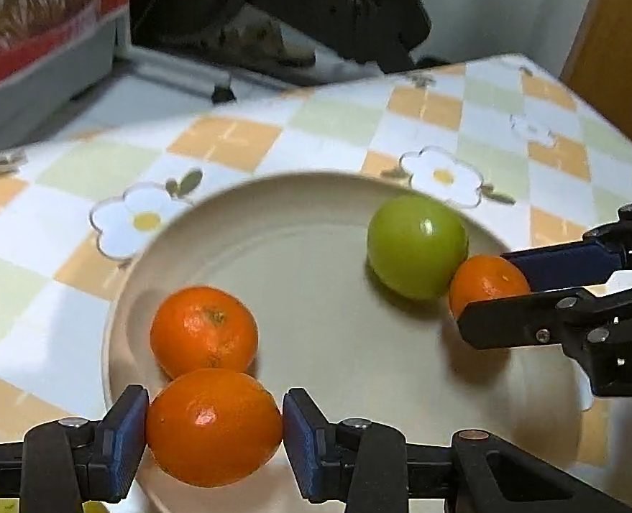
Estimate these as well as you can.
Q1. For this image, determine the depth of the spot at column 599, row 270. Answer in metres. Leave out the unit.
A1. 0.206

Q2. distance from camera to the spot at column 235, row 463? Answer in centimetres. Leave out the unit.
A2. 13.6

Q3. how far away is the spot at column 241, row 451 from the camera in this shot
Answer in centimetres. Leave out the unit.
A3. 13.6

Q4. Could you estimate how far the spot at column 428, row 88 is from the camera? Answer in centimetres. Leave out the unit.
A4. 41.8

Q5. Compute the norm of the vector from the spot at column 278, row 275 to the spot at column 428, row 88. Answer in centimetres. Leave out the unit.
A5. 24.9

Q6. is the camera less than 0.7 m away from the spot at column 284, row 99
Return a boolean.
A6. true

